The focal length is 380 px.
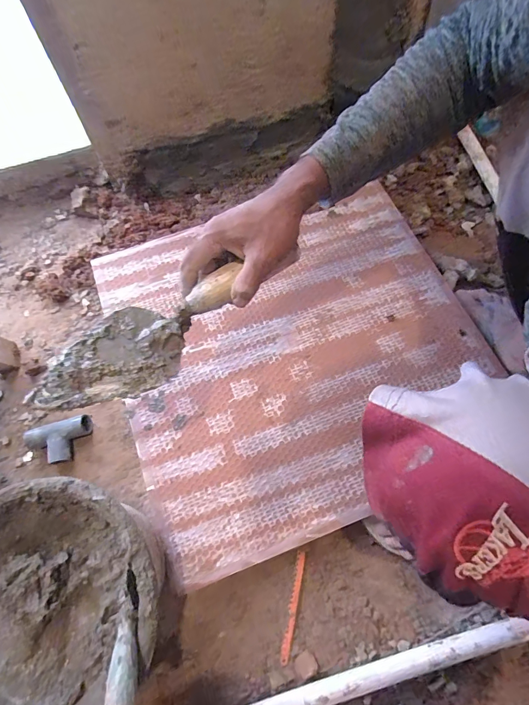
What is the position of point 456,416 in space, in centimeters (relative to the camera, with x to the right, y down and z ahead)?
(10.6, 3.5, 20.8)

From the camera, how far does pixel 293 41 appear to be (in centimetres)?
76.9

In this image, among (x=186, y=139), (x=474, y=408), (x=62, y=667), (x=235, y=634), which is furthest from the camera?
(x=186, y=139)

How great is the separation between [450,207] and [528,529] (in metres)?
0.796

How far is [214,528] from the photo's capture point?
0.549 m

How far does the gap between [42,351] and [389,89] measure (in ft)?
2.276

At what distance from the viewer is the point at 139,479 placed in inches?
23.40

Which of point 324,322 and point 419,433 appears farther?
point 324,322

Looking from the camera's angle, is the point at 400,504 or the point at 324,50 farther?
the point at 324,50

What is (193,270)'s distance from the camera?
363 millimetres

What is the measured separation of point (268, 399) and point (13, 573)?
0.390m

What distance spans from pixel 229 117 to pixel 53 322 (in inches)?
22.85

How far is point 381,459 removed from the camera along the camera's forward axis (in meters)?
0.233

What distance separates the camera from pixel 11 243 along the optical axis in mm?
873

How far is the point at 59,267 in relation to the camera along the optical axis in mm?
821

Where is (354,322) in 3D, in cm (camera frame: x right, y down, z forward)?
(15.8, -5.3, 66.3)

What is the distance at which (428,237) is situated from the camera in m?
0.807

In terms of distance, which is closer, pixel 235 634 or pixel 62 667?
pixel 62 667

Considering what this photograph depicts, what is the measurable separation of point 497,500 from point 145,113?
0.886 m

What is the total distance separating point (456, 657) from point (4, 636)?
540 mm

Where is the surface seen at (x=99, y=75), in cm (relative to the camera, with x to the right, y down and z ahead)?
(-30.1, -50.6, 68.8)

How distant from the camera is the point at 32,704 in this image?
15.74 inches

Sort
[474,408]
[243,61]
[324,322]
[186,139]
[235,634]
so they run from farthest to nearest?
[186,139] → [243,61] → [324,322] → [235,634] → [474,408]
